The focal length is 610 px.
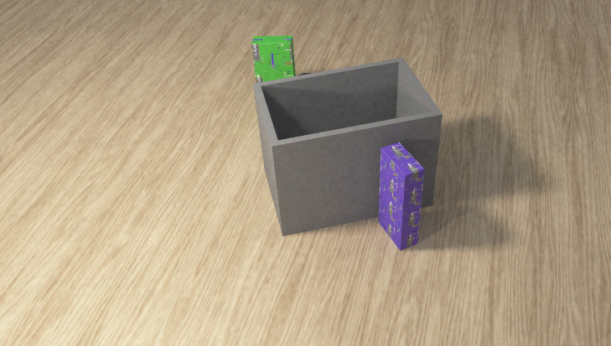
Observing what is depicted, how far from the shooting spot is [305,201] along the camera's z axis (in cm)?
111.6

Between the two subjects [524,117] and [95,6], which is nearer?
[524,117]

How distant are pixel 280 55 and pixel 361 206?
1.409 ft

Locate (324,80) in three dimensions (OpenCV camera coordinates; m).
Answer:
(0.037, -0.178, 1.182)

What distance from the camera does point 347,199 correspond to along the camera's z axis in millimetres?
1137

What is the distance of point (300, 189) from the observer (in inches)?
43.08

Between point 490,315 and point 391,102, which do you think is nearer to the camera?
point 490,315

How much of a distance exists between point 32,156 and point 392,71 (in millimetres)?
840

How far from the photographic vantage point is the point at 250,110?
1482mm

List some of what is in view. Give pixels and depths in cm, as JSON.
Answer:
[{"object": "box", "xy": [400, 195], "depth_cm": 104.0}]

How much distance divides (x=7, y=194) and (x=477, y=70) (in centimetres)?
114.6

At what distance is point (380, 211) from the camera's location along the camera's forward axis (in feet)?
3.757

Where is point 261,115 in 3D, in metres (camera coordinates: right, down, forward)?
(-0.078, -0.104, 1.098)

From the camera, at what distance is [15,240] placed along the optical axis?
3.912 ft

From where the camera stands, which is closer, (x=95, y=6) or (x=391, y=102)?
(x=391, y=102)

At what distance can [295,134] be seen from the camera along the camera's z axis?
49.21 inches

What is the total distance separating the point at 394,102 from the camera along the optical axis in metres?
1.255

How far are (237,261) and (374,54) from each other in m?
0.778
